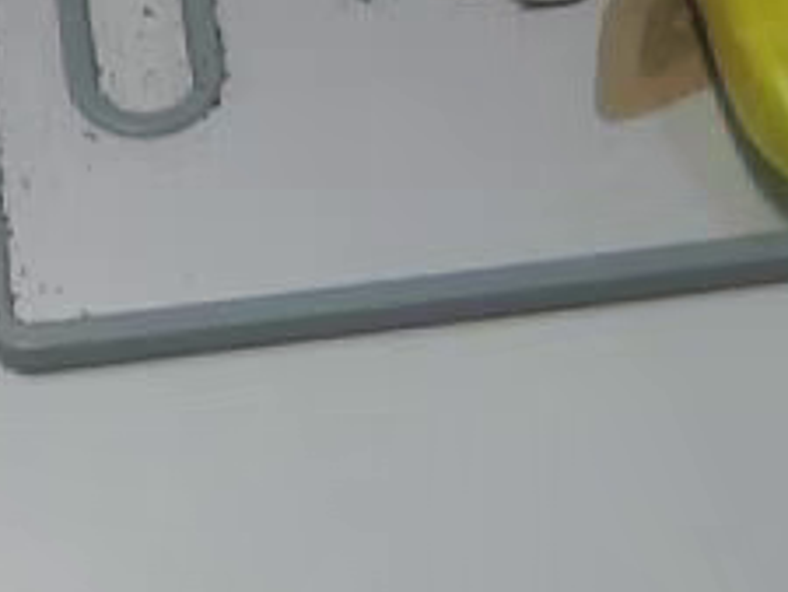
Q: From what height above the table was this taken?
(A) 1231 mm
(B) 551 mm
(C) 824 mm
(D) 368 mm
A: D
